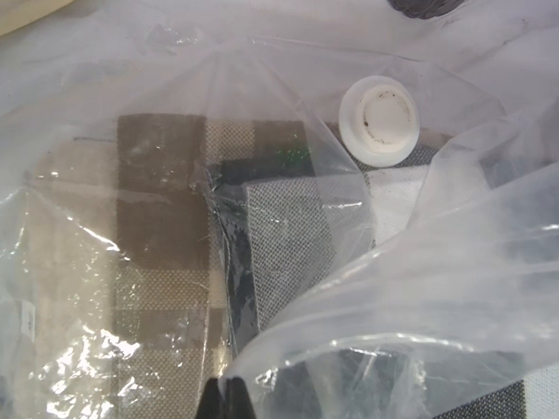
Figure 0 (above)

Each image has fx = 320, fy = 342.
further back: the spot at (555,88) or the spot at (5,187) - The spot at (555,88)
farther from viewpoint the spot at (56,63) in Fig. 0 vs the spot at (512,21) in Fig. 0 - The spot at (512,21) in Fig. 0
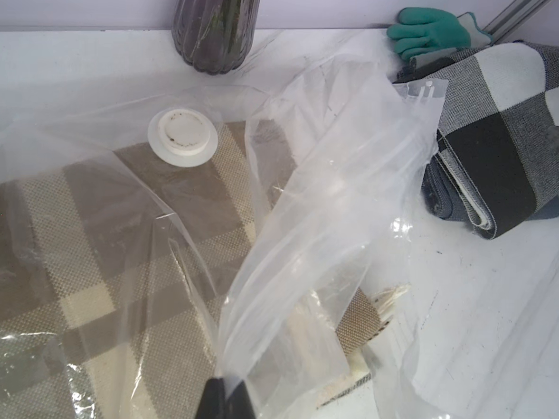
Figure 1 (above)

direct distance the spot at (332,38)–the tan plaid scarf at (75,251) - 469 millimetres
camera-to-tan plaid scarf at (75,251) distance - 218 millimetres
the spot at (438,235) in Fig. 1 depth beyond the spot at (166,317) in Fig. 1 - 235 millimetres
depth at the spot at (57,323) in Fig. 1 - 200 millimetres
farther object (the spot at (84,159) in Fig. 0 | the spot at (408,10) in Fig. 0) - The spot at (408,10) in Fig. 0
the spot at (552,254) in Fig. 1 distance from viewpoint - 529 millimetres
